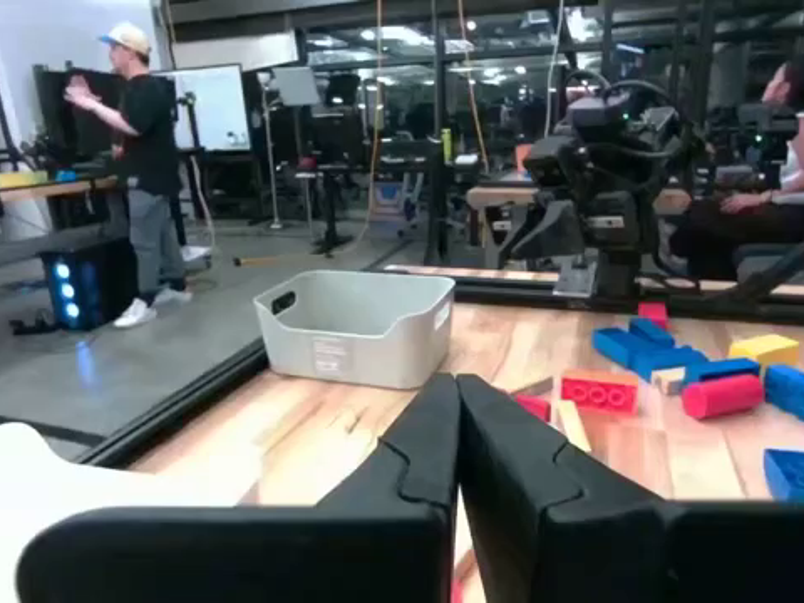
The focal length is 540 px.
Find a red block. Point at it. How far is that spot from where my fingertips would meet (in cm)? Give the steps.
Where the fingertips would meet: pixel (452, 401), depth ≈ 11.0 cm
Red block: pixel (722, 396), depth ≈ 42.1 cm
Ahead = object depth − fingertip depth = 42.1 − 11.0 = 31.1 cm
Right of the fingertips ≈ 24.1 cm
Down from the fingertips ≈ 5.1 cm
Total distance = √(ahead² + right² + down²) = √(31.1² + 24.1² + 5.1²) = 39.7 cm
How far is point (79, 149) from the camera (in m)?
3.13
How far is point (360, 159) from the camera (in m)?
3.67
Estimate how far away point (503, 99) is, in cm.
337.8
